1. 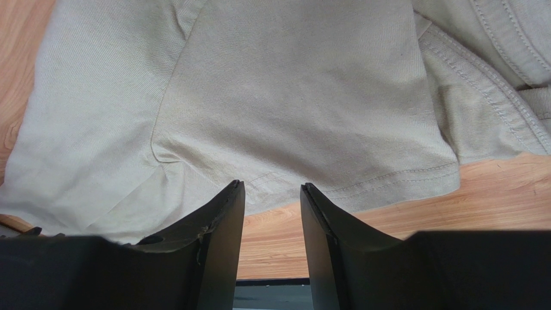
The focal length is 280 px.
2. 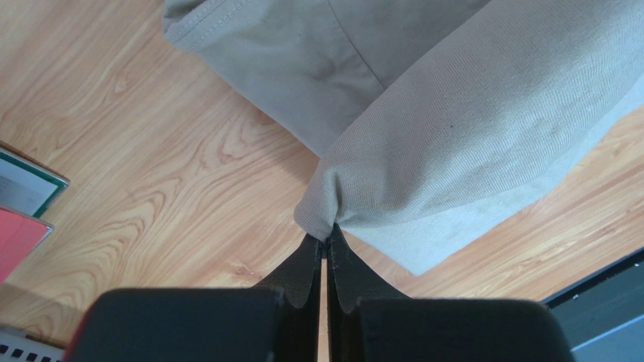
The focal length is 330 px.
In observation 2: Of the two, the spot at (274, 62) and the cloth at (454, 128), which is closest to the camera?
cloth at (454, 128)
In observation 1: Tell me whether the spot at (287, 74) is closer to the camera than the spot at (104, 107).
yep
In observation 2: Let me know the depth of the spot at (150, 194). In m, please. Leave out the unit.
0.225
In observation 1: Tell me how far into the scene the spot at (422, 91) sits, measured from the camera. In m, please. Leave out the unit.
0.155
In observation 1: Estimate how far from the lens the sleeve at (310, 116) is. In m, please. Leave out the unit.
0.185
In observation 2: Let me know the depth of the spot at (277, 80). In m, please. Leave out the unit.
0.186
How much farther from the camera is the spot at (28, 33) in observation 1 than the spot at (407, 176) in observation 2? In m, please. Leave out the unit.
0.061
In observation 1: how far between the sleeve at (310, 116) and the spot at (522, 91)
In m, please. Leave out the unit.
0.114
